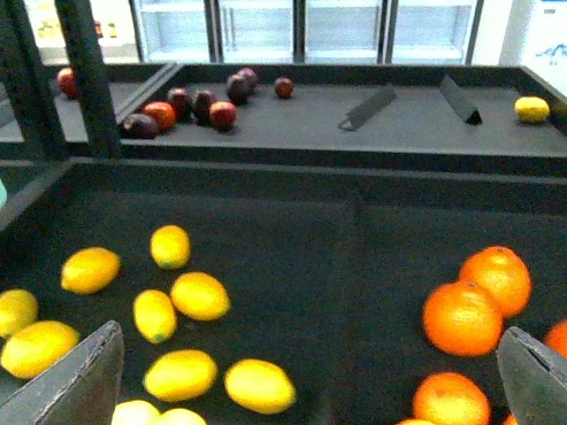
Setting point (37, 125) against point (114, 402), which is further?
point (37, 125)

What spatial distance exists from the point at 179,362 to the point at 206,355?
0.116 ft

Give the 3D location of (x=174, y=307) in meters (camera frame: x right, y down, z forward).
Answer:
(-0.161, 0.140, 0.664)

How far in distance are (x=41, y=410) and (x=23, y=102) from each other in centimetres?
95.3

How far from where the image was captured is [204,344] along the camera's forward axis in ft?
2.01

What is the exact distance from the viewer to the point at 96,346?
0.09m

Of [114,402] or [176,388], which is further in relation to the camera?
[176,388]

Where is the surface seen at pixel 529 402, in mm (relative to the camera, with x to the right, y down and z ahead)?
(48, 37, 88)

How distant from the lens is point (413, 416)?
0.51 m

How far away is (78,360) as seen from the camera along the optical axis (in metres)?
0.08

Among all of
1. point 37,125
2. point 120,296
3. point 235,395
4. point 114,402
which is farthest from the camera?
point 37,125

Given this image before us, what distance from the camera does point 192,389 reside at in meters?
0.51

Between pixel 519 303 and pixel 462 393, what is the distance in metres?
0.21

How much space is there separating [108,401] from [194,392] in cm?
46.5

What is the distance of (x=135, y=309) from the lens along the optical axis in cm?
62.1

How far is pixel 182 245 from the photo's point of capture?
29.94 inches

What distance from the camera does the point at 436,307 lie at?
1.906 feet

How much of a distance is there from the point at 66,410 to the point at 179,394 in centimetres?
47.7

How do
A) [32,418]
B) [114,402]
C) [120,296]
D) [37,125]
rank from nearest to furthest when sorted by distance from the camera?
1. [32,418]
2. [114,402]
3. [120,296]
4. [37,125]

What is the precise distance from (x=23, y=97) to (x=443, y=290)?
816 mm

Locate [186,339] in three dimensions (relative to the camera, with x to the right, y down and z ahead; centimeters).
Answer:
(-13.3, 17.5, 61.8)

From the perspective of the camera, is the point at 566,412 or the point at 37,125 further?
the point at 37,125

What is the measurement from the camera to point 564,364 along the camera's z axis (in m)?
0.08
